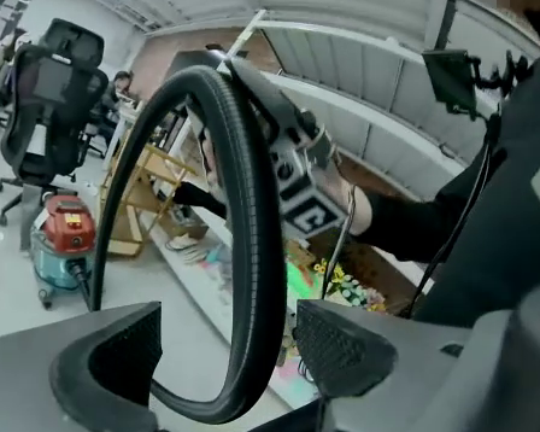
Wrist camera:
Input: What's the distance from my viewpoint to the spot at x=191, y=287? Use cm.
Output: about 102.0 cm
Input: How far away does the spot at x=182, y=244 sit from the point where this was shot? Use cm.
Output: about 117.3 cm
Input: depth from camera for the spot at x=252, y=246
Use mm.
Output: about 53 mm
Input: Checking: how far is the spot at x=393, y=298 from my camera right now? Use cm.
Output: about 118.3 cm
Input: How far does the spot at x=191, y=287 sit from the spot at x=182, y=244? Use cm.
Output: about 32.2 cm
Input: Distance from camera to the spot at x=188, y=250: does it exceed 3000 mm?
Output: no
